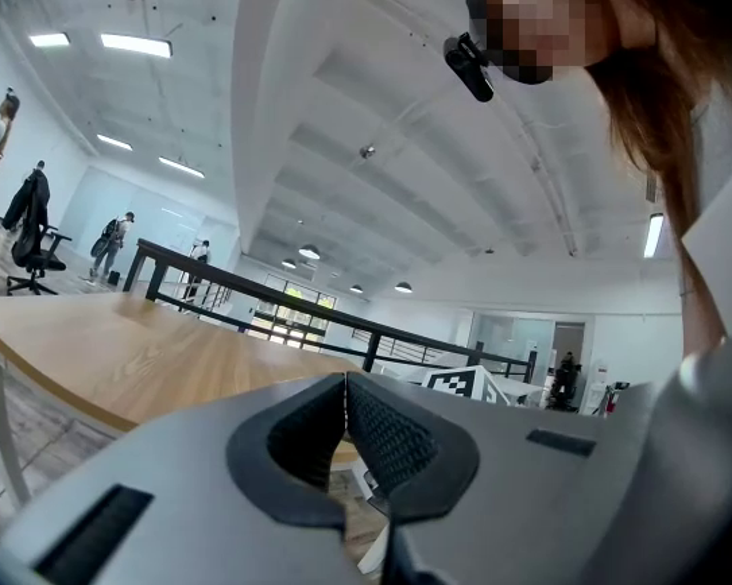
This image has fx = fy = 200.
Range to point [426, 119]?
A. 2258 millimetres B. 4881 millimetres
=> A
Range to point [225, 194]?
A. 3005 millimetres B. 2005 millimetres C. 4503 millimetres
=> C
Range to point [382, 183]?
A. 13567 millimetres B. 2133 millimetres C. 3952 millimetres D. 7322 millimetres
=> C
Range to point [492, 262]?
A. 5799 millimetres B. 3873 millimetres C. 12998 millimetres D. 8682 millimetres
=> A
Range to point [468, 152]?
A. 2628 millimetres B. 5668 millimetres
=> A
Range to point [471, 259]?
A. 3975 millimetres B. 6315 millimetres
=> B
